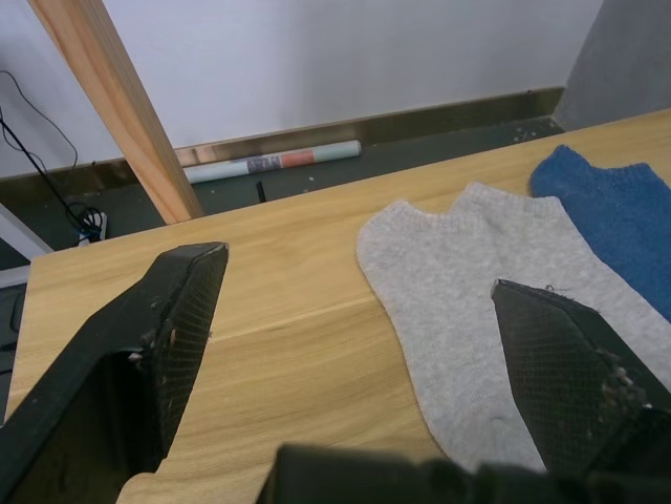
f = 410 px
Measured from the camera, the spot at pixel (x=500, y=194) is 30.4 centimetres away.
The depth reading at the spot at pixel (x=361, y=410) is 21.8 centimetres.
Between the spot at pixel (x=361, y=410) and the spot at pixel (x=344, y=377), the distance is 2.0 centimetres.
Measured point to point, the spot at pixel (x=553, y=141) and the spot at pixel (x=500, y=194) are 8.2 centimetres apart.
